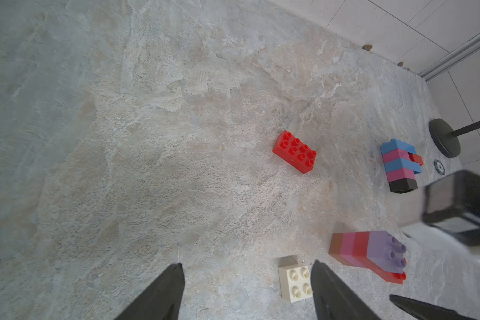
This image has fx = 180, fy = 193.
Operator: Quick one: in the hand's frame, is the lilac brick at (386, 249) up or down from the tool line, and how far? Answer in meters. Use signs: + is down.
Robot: 0.074
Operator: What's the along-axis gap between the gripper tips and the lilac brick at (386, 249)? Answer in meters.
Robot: 0.073
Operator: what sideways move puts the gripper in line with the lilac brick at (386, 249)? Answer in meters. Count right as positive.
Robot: 0.151
